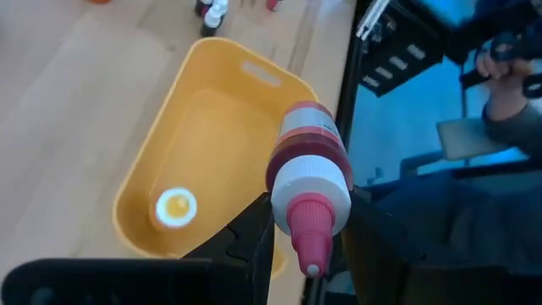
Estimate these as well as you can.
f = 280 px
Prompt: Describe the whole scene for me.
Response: A gripper holds a bottle of red liquid with a white cap and a pinkish-red nozzle over a yellow-orange plastic bin on a light wooden table. Inside the bin is a small round white item with a yellow center, and a few small bottles stand at the far side of the table. On the right, past the table edge, there is dark equipment, a blue area and part of a person's hand.

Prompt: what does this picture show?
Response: A gripper's dark fingers hold a bottle of red liquid with a pinkish-red tip above a yellow-orange bin on a wooden table.

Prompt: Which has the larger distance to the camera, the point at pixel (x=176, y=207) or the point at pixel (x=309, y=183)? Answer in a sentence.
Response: Of the two, the point at pixel (x=176, y=207) and the point at pixel (x=309, y=183), the farther is the point at pixel (x=176, y=207).

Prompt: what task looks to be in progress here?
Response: The gripper seems to be moving a bottle of red liquid into or out of the yellow bin.

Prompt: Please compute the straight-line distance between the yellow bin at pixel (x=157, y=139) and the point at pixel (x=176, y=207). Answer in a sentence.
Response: The actual distance between the yellow bin at pixel (x=157, y=139) and the point at pixel (x=176, y=207) is close to 79 millimeters.

